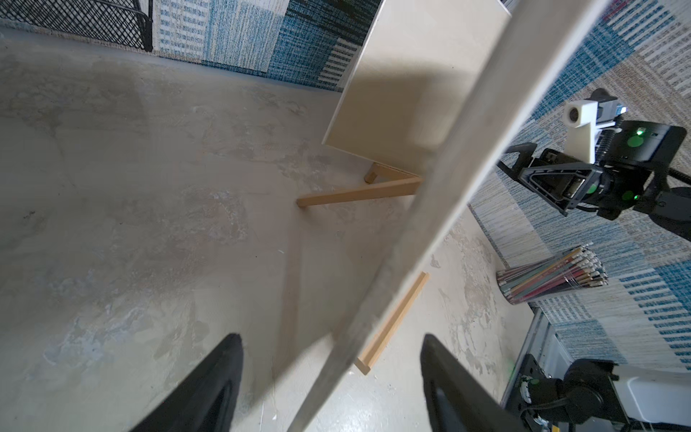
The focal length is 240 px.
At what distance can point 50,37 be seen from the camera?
306 millimetres

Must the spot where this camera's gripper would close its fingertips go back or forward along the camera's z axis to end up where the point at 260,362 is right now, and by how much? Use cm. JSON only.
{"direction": "forward", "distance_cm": 17.0}

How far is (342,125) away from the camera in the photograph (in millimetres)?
407

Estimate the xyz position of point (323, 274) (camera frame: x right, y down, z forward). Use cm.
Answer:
(-1.7, 8.9, 35.7)

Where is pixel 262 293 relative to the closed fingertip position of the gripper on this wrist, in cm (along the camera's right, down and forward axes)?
(-8.9, 4.7, 20.4)

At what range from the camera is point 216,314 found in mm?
265

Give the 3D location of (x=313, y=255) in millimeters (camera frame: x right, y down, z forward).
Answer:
(-32, 64, 363)

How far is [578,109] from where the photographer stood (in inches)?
13.26

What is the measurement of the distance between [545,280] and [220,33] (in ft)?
2.720

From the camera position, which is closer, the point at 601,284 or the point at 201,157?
the point at 201,157

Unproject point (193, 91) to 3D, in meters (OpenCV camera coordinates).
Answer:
(-0.224, -0.175, 0.384)

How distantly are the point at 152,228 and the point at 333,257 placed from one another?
23.4cm

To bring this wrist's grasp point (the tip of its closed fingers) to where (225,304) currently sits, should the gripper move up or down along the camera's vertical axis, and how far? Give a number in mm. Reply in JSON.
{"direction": "down", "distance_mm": 49}

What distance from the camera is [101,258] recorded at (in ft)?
0.772

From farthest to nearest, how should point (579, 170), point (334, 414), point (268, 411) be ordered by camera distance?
point (579, 170)
point (334, 414)
point (268, 411)

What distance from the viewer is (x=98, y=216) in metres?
0.249

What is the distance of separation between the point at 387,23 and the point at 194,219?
1.174 feet

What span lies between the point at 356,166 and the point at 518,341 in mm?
524

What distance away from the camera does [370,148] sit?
17.87 inches

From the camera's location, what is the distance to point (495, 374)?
45.6cm

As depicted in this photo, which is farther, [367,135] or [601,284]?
[601,284]

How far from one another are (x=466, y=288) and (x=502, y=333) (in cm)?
12.1

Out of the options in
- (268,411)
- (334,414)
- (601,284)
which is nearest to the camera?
(268,411)

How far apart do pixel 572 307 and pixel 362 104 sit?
754 mm

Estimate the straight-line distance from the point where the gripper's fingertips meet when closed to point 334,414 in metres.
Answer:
0.253

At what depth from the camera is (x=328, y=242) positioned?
0.390m
